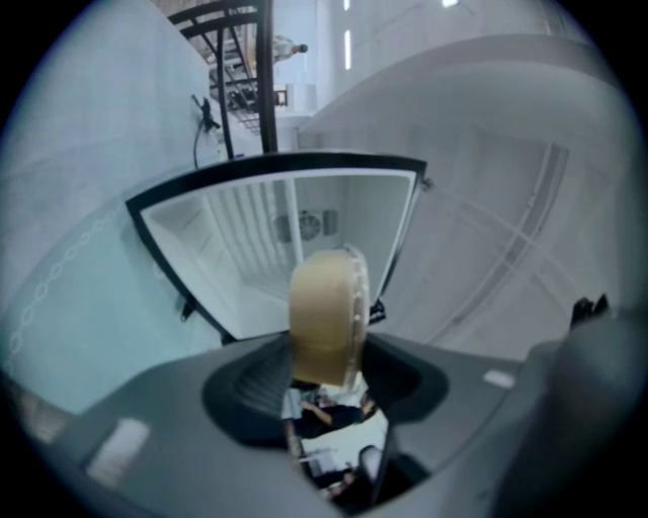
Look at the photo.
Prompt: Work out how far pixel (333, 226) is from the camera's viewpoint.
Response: 47.0 centimetres

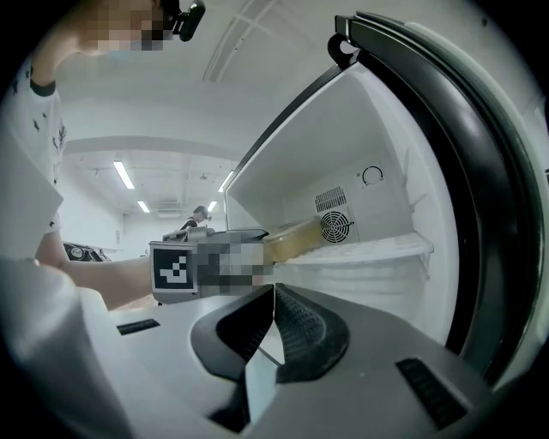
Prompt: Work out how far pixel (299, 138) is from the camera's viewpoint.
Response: 18.1 centimetres

